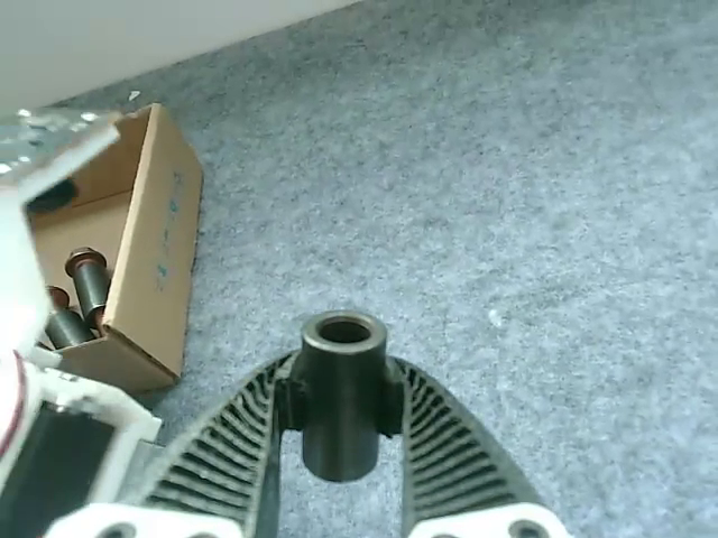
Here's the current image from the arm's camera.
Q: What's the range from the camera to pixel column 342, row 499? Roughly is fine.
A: Roughly 7 in
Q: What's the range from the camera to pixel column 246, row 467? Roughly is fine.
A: Roughly 3 in
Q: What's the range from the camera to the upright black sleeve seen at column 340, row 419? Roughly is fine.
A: Roughly 4 in
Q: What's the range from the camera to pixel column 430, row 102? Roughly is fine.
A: Roughly 12 in
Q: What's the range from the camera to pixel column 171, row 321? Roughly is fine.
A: Roughly 10 in
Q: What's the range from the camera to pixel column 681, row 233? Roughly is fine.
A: Roughly 9 in
